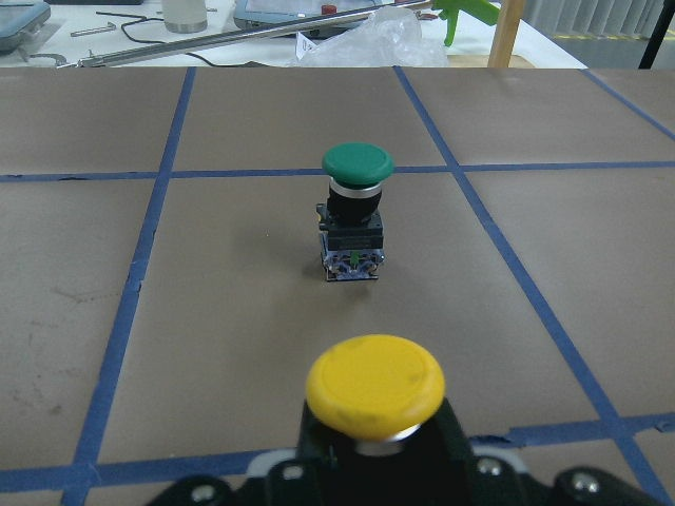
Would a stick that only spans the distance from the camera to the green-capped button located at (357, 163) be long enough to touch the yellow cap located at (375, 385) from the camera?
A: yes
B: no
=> A
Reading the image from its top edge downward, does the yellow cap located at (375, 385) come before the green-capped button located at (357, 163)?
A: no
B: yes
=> A
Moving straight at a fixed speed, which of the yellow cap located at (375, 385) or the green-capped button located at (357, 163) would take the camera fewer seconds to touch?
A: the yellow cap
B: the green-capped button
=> A
